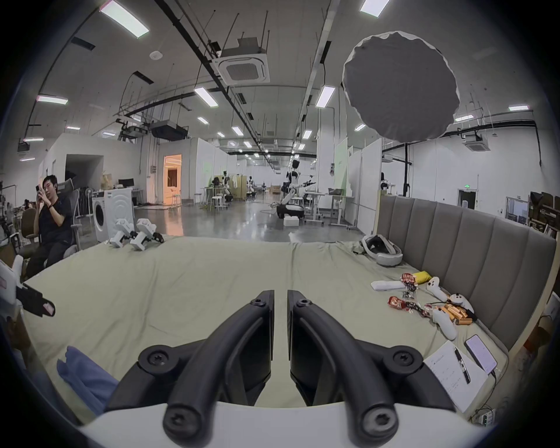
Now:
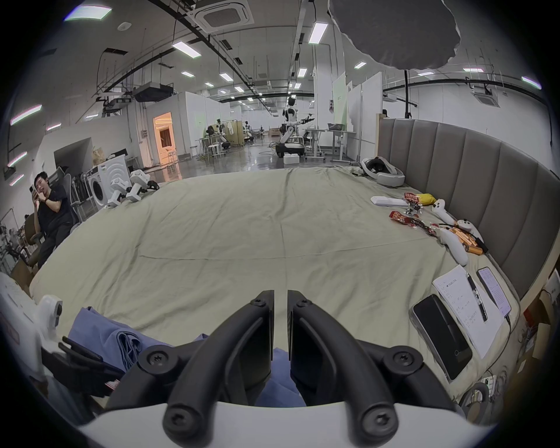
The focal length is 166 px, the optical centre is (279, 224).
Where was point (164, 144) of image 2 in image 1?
[169, 184]
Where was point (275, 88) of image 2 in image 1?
[280, 147]
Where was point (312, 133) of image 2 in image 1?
[312, 196]
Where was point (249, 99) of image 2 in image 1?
[256, 155]
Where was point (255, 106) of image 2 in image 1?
[260, 162]
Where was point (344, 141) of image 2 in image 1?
[342, 206]
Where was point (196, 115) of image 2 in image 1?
[204, 162]
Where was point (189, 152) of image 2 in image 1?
[193, 198]
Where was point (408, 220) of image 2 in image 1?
[404, 304]
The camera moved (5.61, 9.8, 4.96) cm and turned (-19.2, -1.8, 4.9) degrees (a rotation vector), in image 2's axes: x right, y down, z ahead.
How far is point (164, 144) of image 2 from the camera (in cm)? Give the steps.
In image 1: (169, 184)
Lens distortion: too large to triangulate
Depth by eye: about 555.1 cm
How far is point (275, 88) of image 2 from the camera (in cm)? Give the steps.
In image 1: (280, 147)
Lens distortion: too large to triangulate
Depth by eye: about 556.5 cm
